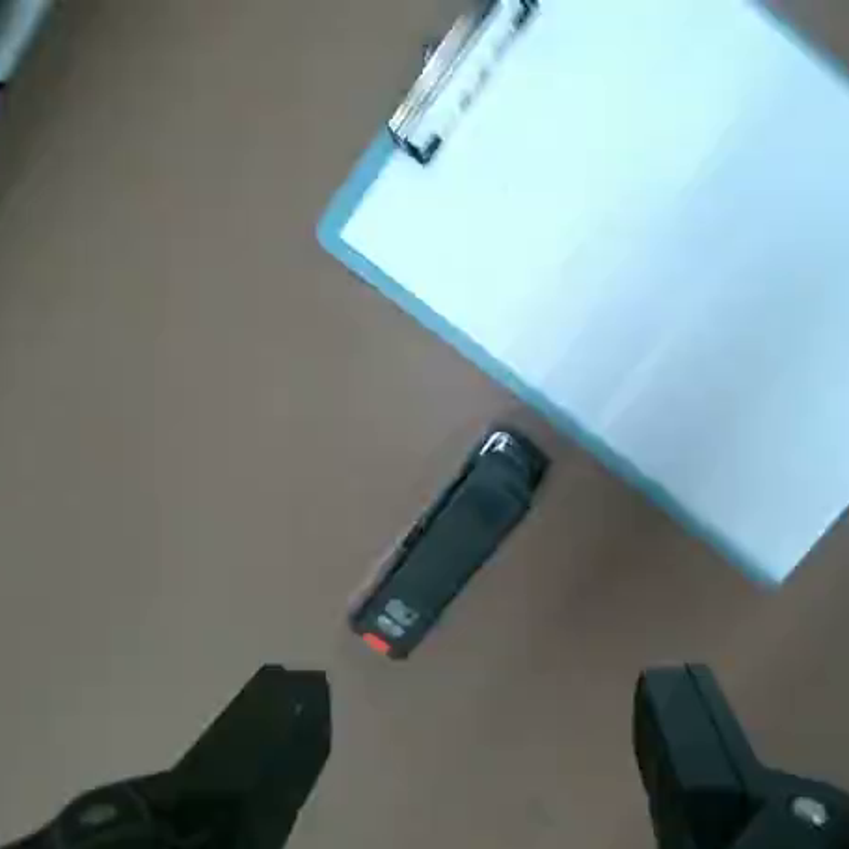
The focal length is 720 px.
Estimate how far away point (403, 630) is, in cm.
34.5
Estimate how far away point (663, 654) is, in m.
0.400
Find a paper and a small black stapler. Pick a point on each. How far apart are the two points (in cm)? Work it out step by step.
Paper: at (693, 261), depth ≈ 36.3 cm
Small black stapler: at (453, 546), depth ≈ 32.2 cm
Offset in the image plane ≈ 18.1 cm
Depth offset = 36.3 − 32.2 = 4.1 cm
Straight-line distance = √(offset in the image plane² + depth offset²) = √(18.1² + 4.1²) = 18.6 cm
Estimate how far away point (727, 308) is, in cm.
36.6
